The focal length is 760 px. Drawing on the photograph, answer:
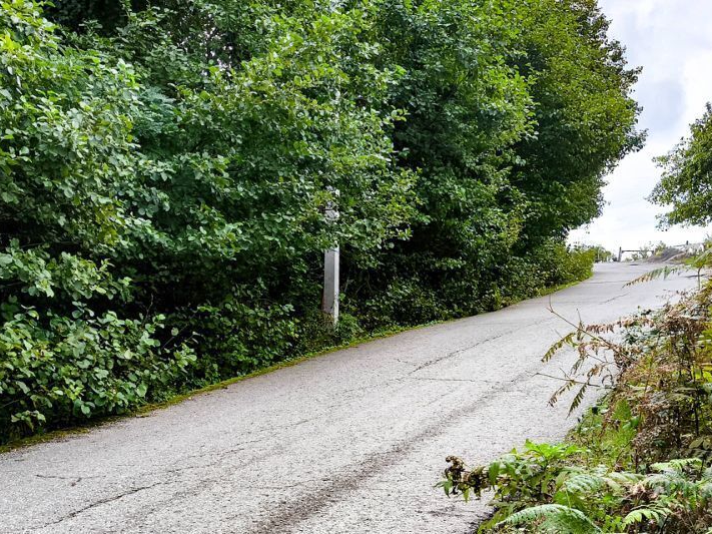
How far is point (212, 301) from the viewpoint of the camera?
956 cm

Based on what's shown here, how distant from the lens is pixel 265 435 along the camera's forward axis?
653cm

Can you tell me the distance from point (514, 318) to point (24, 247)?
34.4 feet

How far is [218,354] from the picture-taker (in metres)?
9.51

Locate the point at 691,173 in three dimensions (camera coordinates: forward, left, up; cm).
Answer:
(2038, -863, 241)

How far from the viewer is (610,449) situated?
15.1 feet

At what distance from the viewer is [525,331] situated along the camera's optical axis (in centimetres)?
1288

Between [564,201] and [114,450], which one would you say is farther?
[564,201]

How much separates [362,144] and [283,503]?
253 inches

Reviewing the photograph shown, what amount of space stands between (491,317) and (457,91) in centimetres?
456

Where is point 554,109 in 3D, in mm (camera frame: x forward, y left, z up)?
(20220, -5114, 4081)

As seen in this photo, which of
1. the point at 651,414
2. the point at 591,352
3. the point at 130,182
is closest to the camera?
the point at 651,414

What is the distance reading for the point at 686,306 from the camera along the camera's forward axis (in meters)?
5.08

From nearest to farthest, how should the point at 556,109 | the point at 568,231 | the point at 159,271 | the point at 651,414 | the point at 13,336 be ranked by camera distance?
the point at 651,414
the point at 13,336
the point at 159,271
the point at 556,109
the point at 568,231

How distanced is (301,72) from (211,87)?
3.59 feet

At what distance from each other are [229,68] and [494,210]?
7555 millimetres

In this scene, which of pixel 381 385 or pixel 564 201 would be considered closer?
pixel 381 385

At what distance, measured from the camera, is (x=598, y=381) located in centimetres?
862

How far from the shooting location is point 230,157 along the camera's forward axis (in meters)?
8.61

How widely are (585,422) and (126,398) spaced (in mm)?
4145

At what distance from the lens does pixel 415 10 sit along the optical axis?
13973 millimetres

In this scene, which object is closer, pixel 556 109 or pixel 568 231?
pixel 556 109

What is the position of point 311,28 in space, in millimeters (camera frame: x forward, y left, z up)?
(9859, 579, 3086)
